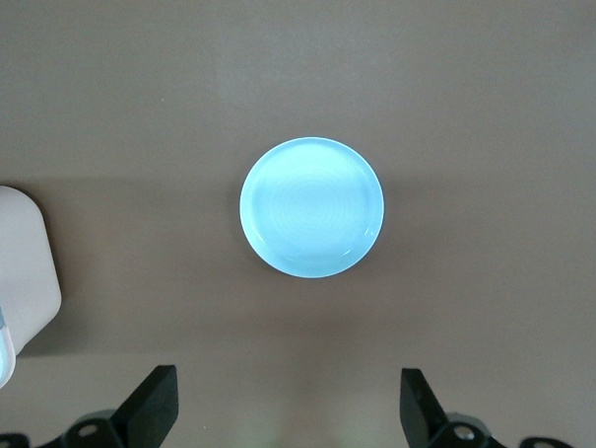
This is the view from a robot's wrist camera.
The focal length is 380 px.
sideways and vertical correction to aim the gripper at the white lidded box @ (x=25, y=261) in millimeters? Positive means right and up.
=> -328, 1
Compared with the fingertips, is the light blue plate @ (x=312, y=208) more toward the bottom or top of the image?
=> top
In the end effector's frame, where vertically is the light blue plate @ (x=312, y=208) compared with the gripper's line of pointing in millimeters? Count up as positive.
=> 59
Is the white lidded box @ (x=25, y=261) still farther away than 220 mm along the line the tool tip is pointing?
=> yes
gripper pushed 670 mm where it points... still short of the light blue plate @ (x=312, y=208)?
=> no
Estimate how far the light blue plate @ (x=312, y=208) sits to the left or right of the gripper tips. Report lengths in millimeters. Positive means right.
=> 7
